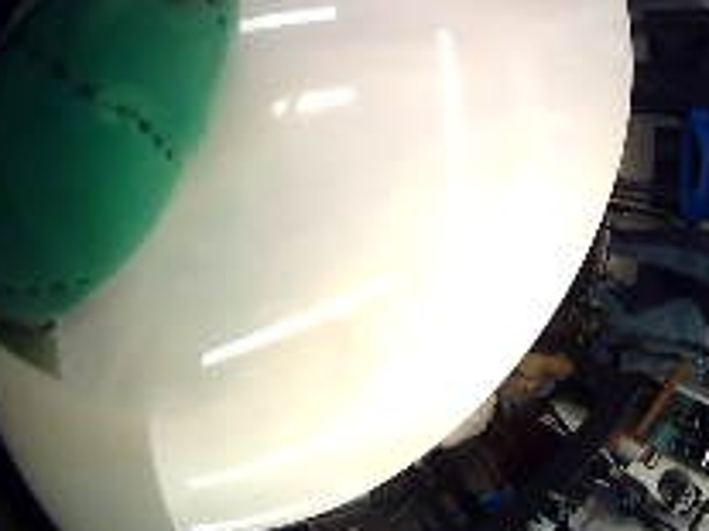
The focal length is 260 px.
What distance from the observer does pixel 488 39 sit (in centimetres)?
8.2

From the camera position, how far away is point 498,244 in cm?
12.6

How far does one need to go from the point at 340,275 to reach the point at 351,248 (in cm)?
1.2

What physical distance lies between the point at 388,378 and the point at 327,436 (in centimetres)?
5.2

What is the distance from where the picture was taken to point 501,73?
9.1 cm

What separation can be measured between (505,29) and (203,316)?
19.5 centimetres

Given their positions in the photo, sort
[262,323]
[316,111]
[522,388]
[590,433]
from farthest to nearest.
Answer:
[522,388] → [590,433] → [262,323] → [316,111]

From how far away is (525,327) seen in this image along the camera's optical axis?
6.42 inches

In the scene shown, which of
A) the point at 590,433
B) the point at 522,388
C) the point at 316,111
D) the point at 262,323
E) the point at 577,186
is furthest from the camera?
the point at 522,388

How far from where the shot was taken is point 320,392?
12.3cm

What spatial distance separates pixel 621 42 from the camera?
0.097m

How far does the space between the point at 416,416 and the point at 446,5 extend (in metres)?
0.232

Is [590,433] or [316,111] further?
[590,433]

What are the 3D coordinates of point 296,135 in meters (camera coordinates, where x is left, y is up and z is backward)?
(0.022, 0.044, -0.083)

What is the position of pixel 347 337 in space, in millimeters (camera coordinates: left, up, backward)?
(4, -33, -117)

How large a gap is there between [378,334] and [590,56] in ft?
0.844

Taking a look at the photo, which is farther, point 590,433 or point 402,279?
point 590,433

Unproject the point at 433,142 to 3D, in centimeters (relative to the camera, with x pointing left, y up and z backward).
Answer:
(-3.2, 5.2, -9.6)

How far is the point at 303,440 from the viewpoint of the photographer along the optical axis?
0.431 feet

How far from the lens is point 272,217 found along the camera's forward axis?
0.091 meters

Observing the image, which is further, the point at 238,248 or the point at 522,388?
the point at 522,388

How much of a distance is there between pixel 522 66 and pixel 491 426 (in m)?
1.457

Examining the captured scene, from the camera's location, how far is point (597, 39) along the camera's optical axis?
92 mm
